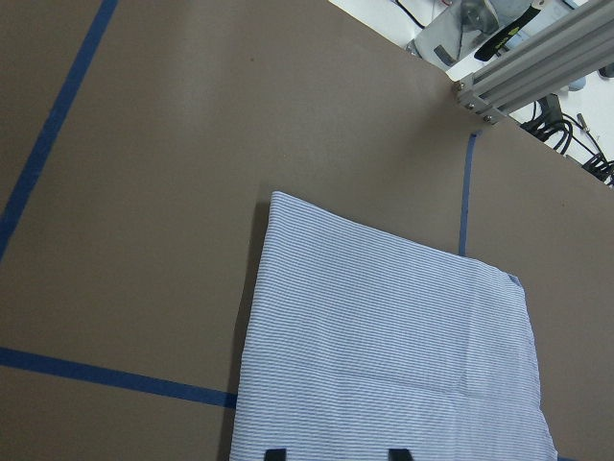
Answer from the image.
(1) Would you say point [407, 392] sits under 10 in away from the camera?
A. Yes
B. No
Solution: B. No
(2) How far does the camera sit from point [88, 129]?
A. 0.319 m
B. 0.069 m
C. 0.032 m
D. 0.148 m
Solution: A. 0.319 m
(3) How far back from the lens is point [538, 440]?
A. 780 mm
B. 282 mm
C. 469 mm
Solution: C. 469 mm
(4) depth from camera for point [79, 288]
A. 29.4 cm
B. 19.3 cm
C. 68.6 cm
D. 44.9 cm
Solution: A. 29.4 cm
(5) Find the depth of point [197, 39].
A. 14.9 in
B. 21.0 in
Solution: A. 14.9 in
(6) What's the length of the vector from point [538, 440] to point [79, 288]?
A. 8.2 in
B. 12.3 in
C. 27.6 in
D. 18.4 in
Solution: D. 18.4 in
